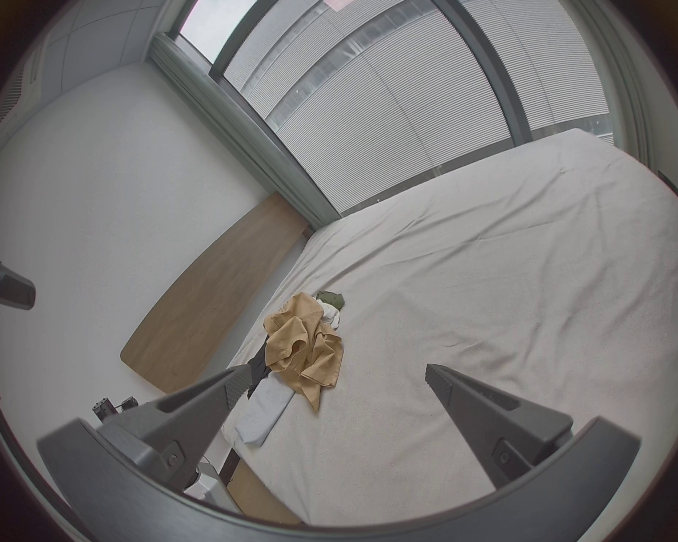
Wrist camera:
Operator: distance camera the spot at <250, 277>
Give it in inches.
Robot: 43.3 in
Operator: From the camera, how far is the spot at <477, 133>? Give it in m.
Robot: 0.794 m
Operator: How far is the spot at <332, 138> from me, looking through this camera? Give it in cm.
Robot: 113.1 cm
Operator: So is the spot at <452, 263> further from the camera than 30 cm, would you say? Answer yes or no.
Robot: yes
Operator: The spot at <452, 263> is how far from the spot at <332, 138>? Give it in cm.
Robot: 115.6 cm
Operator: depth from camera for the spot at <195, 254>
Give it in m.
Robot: 0.938 m
